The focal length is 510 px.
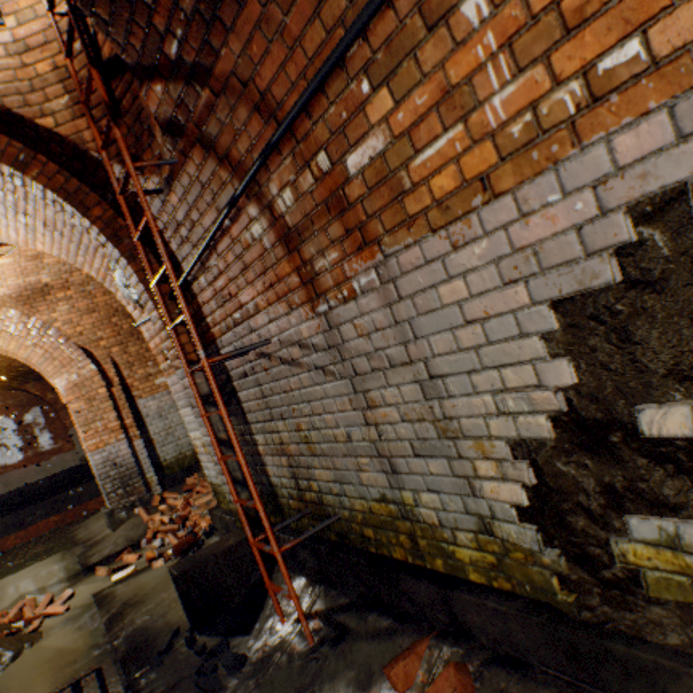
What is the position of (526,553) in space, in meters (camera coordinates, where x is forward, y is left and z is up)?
(2.10, -0.74, -0.86)

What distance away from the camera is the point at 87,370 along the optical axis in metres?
9.27

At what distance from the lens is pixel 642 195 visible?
1339mm

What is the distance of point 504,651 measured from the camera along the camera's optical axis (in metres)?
2.23

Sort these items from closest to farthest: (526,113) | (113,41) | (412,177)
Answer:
(526,113)
(412,177)
(113,41)

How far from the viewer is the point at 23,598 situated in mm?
7631

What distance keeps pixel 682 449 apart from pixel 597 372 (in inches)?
12.3

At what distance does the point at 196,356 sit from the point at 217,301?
0.84m

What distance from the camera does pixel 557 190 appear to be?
1535 mm

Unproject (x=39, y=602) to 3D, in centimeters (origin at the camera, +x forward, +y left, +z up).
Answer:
(714, 437, -364)

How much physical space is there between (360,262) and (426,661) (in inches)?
76.0

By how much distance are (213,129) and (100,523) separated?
33.0 feet

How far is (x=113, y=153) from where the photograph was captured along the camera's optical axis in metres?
3.73

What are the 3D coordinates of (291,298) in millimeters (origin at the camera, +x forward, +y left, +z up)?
(2970, 316, 273)

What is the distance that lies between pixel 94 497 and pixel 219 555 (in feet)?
61.5

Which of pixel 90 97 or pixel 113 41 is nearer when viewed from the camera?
pixel 113 41

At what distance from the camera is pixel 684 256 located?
132 centimetres

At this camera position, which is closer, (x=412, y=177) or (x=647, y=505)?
(x=647, y=505)

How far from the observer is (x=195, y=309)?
4275 mm

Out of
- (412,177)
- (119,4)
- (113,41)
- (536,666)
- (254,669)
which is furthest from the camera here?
(254,669)

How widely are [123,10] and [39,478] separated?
2319cm

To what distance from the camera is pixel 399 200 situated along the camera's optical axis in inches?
80.4

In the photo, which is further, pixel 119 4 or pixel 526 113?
pixel 119 4
